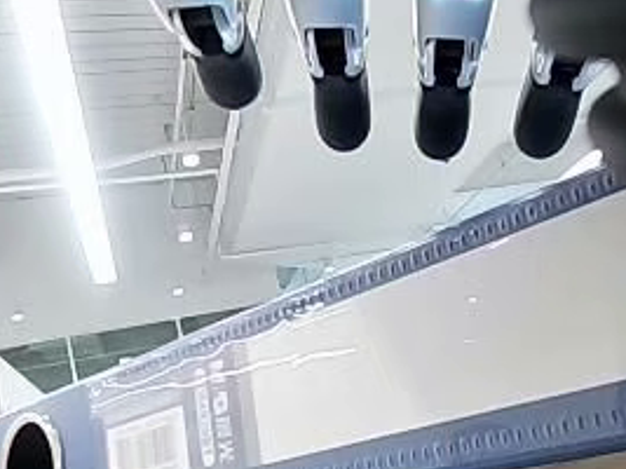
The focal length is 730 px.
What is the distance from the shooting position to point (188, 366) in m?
0.140

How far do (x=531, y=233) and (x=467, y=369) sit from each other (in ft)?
0.074

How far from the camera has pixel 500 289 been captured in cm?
10.6

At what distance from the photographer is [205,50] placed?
14.7cm

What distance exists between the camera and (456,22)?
16.0 centimetres

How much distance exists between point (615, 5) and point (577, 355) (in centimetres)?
5.5

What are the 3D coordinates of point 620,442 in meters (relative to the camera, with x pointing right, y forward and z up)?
(0.042, 0.095, -0.029)

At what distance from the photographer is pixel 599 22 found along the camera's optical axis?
0.198 feet

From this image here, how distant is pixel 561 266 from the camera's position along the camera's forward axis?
0.101 metres

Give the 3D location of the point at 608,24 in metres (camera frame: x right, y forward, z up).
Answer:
(0.024, 0.060, 0.017)

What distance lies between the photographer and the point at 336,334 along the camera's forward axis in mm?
122

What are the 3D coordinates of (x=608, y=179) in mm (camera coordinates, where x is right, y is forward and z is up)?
(41, 98, 8)

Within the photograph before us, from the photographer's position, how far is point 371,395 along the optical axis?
11.7 cm

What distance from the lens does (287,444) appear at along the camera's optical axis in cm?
12.5
